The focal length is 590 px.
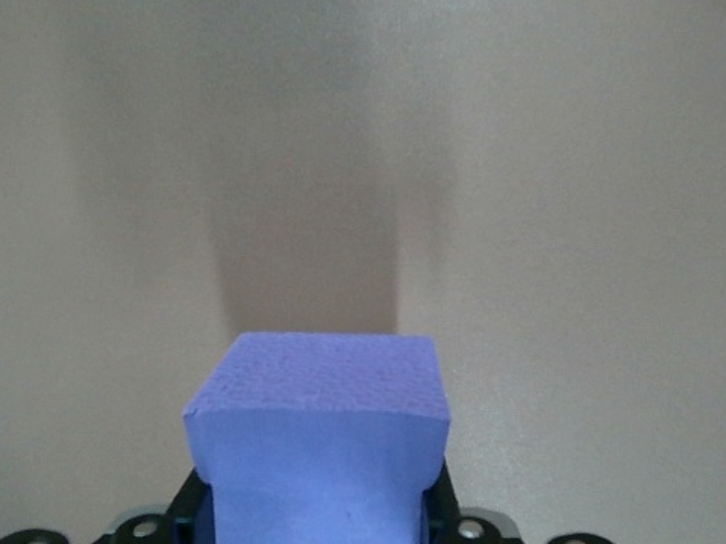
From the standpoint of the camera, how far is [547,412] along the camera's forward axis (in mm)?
239

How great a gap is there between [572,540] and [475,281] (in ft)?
0.433

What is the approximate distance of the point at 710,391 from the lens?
23.5 centimetres

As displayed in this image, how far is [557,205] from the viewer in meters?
0.227

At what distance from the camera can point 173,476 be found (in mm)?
248

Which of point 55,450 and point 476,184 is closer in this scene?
point 476,184

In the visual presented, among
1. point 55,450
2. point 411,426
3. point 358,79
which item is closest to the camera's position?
point 411,426

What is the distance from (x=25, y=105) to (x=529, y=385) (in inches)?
9.04

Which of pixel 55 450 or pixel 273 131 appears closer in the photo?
pixel 273 131

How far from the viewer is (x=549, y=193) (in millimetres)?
227

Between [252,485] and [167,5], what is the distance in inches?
7.15

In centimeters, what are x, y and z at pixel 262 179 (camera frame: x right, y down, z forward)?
(-3.9, -3.6, 23.0)

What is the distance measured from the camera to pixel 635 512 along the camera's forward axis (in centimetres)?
24.3

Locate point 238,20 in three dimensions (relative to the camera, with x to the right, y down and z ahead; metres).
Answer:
(-0.047, -0.095, 0.222)

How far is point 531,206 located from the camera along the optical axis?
22.8 centimetres

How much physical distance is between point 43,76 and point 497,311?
20.1 cm

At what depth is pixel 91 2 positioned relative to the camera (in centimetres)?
22.3
